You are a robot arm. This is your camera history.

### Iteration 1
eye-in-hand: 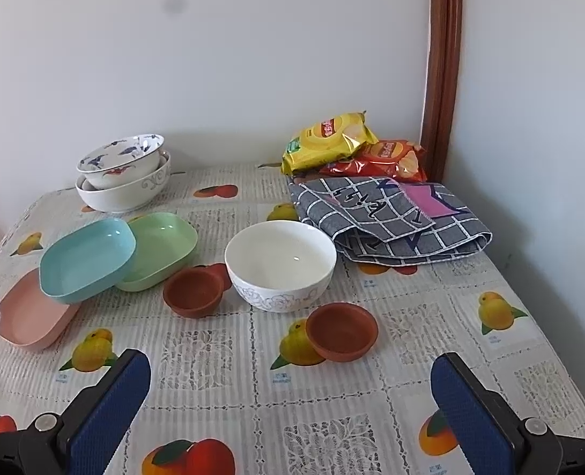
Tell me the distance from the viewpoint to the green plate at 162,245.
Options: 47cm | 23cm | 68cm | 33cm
47cm
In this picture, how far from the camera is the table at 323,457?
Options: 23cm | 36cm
23cm
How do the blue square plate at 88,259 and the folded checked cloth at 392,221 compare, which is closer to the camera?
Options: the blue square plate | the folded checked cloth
the blue square plate
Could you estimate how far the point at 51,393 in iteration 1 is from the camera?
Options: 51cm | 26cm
26cm

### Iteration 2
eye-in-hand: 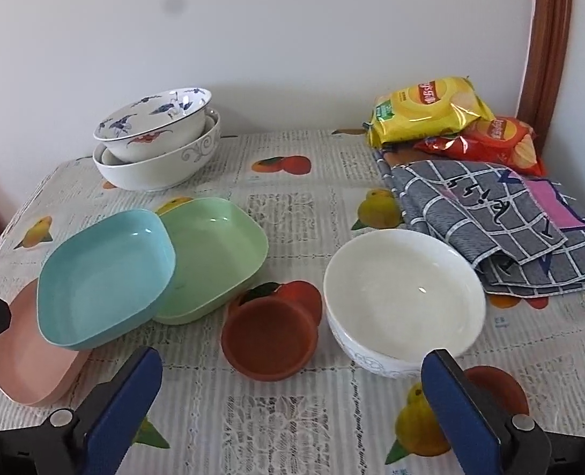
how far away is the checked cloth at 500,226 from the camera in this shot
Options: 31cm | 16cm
31cm
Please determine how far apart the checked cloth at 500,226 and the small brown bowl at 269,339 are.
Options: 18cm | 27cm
27cm
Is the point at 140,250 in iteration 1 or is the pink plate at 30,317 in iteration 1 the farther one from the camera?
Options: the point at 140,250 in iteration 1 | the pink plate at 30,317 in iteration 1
the point at 140,250 in iteration 1

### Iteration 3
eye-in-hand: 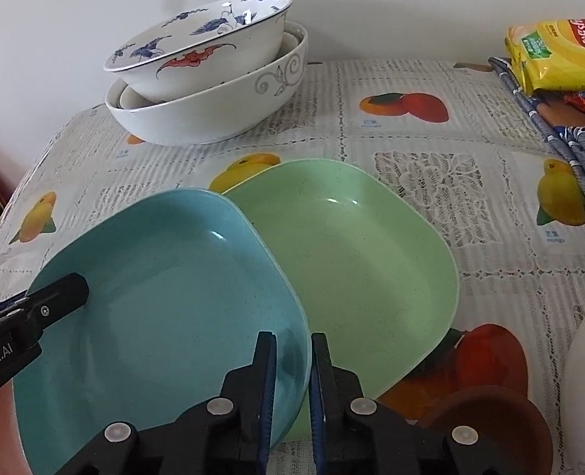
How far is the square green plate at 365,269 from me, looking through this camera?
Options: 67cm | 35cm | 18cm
18cm
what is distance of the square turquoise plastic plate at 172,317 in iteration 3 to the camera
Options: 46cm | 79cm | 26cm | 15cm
15cm
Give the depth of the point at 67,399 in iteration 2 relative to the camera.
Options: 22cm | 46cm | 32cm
22cm

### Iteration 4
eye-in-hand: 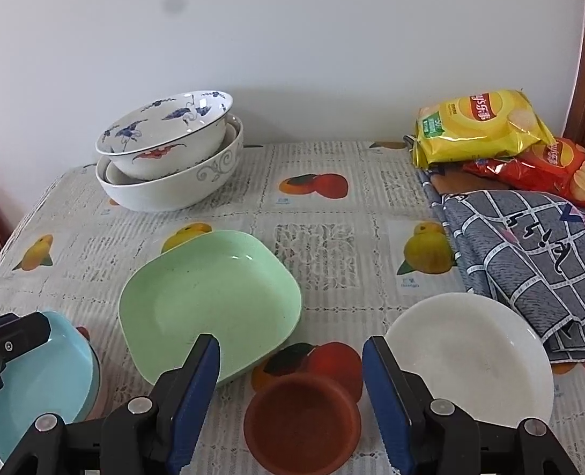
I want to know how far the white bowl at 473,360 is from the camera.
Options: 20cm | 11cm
20cm

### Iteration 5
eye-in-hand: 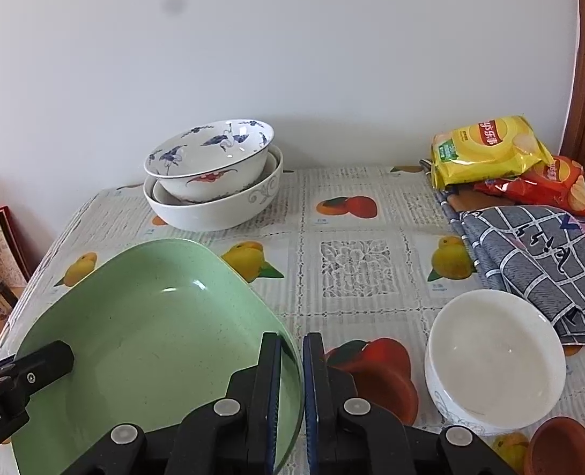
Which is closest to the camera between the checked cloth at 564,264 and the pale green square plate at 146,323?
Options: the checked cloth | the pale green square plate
the pale green square plate
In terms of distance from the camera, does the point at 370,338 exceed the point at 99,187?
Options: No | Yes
No
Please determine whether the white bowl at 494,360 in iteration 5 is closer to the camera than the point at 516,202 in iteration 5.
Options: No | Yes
Yes
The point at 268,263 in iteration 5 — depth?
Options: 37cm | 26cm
37cm
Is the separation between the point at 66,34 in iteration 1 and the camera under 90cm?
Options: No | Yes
Yes
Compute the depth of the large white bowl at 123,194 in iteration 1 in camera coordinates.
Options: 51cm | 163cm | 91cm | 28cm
51cm
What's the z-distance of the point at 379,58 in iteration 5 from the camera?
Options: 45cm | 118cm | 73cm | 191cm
45cm
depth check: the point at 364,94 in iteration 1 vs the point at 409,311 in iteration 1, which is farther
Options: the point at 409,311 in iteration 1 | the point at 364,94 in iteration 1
the point at 364,94 in iteration 1
